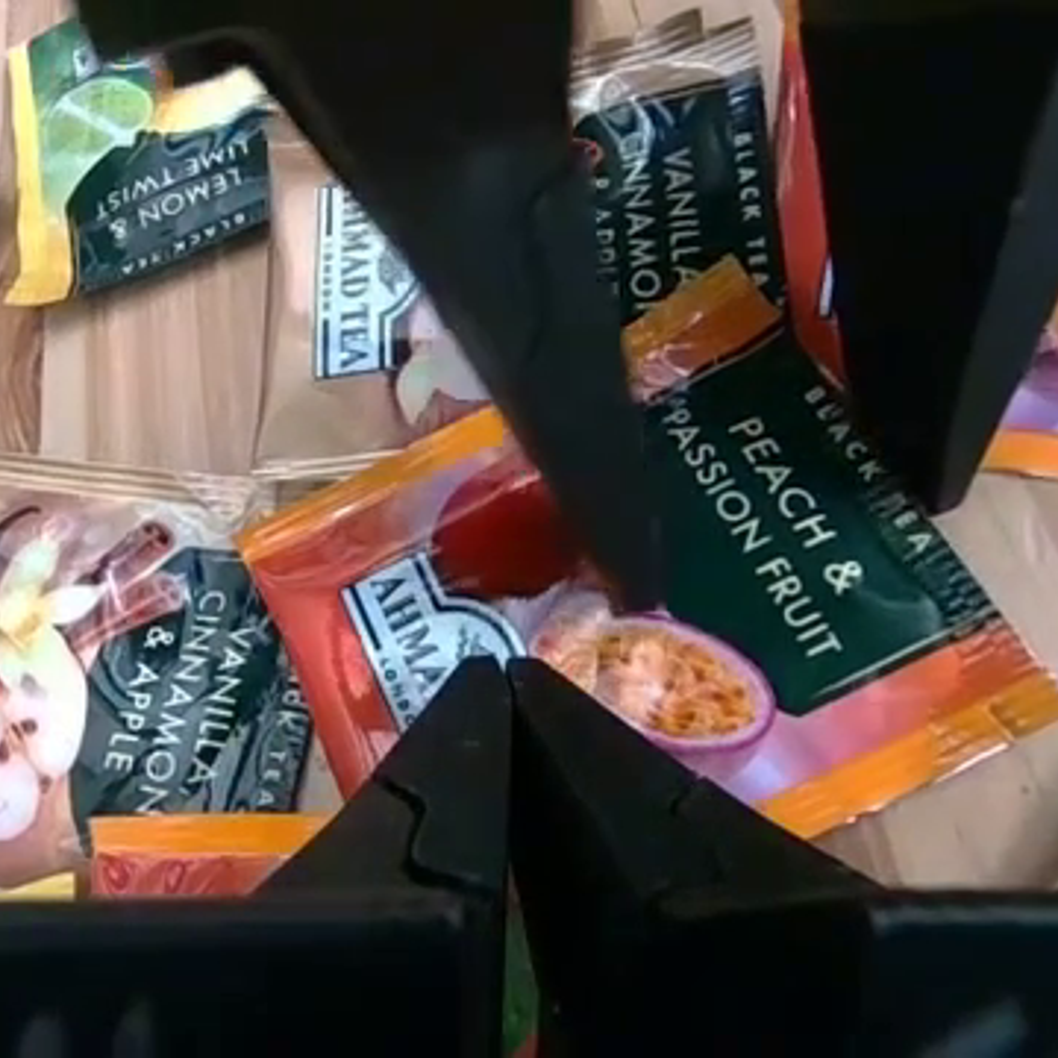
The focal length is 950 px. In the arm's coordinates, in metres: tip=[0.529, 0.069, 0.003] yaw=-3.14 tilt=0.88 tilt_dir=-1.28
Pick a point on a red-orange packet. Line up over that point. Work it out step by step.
Red-orange packet: pixel (439, 601)
Where the gripper would land: (527, 702)
Gap right in the image ≈ -0.010 m
Gap up in the image ≈ 0.014 m
Image right, in the arm's axes = (cos(yaw), sin(yaw)) = (cos(-3.14), sin(-3.14)) = (-1.000, -0.002)
Image up, in the arm's axes = (-sin(yaw), cos(yaw)) = (0.002, -1.000)
Move = gap right * image right + gap up * image up = -0.010 * (-1.000, -0.002) + 0.014 * (0.002, -1.000) = (0.010, -0.014) m
Target = tip + move = (0.529, 0.069) + (0.010, -0.014) = (0.539, 0.055) m
Length of the move = sqrt(0.010^2 + (-0.014)^2) = 0.017 m
Already lined up (within 0.02 m)? 0.017 < 0.02, so yes
